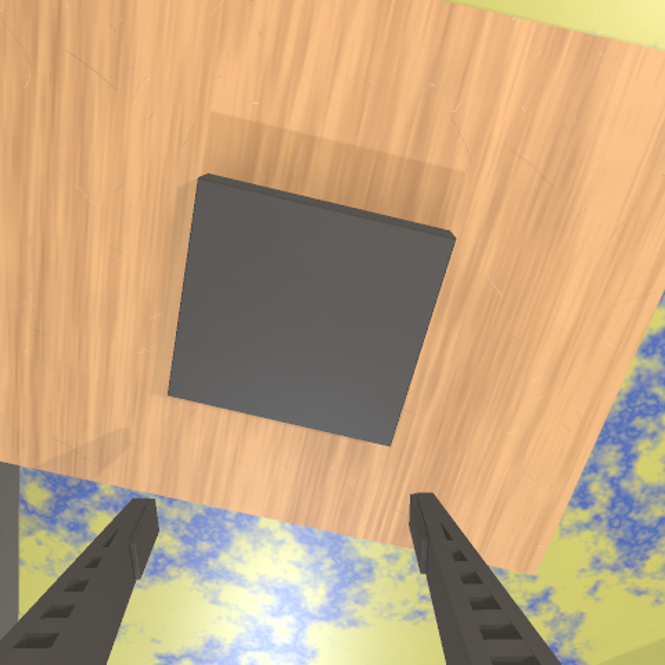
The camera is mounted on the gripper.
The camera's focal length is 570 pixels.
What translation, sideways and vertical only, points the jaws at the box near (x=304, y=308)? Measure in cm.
0.2 cm to the right, then 0.4 cm up.
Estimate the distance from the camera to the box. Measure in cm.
About 30.6 cm.
